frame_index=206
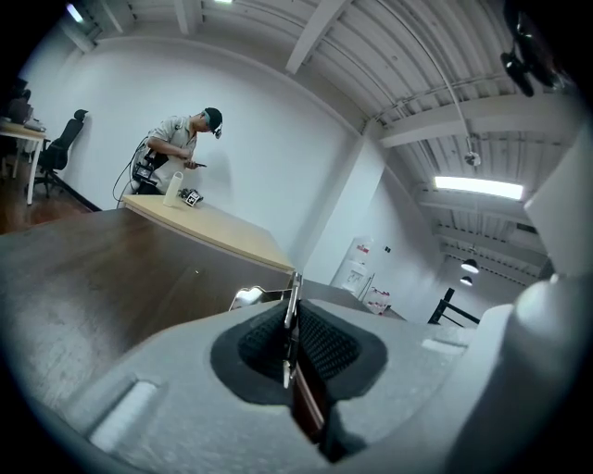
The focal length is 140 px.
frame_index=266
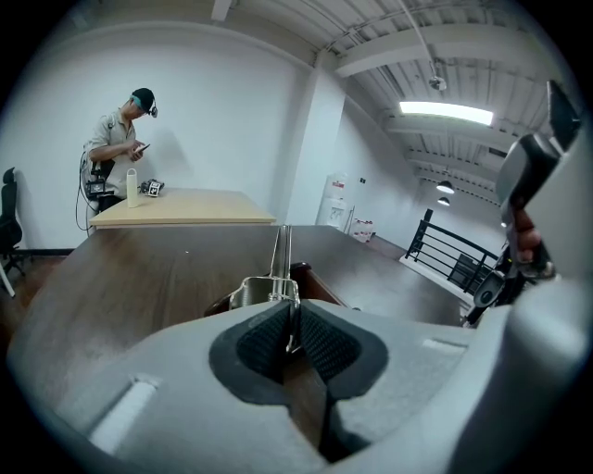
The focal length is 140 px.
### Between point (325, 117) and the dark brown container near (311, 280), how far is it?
6.4 ft

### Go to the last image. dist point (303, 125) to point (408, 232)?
19.3 ft

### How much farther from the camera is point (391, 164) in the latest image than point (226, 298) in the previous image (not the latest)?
8.7 ft

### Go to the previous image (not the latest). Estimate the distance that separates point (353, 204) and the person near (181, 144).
6.1 ft

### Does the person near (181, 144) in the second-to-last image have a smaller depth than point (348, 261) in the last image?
no

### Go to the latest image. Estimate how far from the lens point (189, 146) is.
3.4 ft

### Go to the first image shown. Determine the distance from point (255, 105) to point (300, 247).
5.9 ft

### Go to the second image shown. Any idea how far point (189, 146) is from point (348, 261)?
5.4 ft

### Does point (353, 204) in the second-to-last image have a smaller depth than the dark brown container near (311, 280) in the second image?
no

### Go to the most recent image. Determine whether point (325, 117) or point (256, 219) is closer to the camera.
point (256, 219)

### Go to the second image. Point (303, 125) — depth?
4.5 ft

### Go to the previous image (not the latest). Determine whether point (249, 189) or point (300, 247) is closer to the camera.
point (249, 189)

